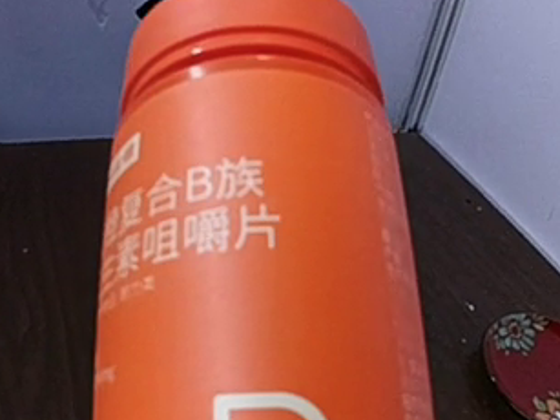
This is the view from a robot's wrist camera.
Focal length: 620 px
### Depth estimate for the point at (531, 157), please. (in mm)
790 mm

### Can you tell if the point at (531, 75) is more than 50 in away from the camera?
no

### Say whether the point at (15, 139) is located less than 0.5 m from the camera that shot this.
no

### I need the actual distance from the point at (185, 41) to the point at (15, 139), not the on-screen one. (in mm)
740 mm

